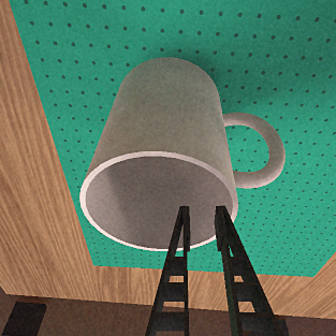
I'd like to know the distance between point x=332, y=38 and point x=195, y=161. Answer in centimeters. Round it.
15 cm

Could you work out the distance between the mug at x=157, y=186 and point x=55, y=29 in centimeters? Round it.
14 cm

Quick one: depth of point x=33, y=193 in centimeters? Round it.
33 cm

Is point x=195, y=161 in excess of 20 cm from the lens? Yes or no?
no

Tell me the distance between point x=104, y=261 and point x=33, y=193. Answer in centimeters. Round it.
17 cm

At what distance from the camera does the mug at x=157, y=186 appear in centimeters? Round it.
23 cm

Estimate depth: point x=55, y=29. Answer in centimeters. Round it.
20 cm

